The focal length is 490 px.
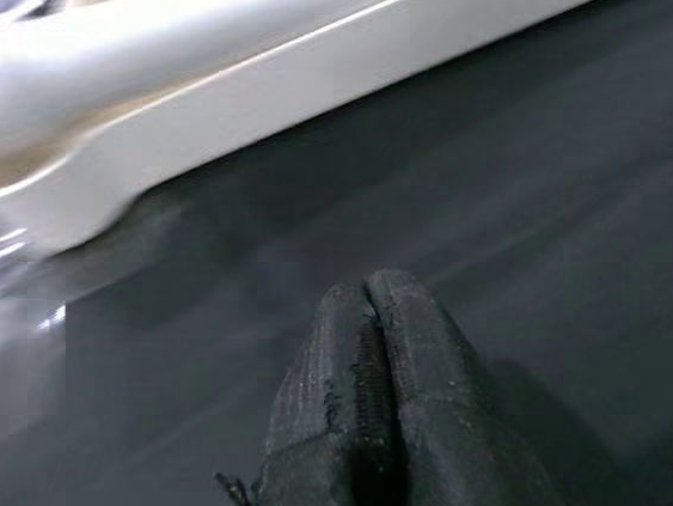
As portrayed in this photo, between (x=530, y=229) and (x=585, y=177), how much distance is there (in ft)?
0.112

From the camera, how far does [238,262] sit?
156 millimetres

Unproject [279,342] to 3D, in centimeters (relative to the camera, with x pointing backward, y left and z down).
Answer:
(-13.2, 1.5, 2.4)

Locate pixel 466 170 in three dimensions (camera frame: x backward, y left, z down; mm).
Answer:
(-186, -50, -31)

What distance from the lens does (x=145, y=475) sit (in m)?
0.118

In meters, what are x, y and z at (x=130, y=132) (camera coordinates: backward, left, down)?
(-0.182, 0.077, -0.045)

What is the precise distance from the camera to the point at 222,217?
0.173 m

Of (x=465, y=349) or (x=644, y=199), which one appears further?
(x=644, y=199)

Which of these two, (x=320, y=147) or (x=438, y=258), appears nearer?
(x=438, y=258)

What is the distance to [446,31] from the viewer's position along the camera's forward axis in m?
0.202

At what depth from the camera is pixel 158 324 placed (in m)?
0.147

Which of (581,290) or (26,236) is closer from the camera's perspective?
(581,290)

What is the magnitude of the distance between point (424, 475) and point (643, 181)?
0.515ft

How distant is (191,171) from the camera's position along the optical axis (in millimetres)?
203

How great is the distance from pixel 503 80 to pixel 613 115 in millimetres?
47

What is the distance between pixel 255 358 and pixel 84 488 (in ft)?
0.164

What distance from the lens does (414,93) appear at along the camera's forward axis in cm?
21.8

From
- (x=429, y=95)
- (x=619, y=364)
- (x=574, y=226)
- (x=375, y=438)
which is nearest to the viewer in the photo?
(x=375, y=438)

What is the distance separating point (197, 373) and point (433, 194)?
4.08 inches

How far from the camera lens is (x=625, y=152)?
17.6cm

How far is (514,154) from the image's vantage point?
0.186m

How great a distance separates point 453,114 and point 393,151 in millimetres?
32

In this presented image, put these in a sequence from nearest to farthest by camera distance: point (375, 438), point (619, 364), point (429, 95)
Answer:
point (375, 438) → point (619, 364) → point (429, 95)
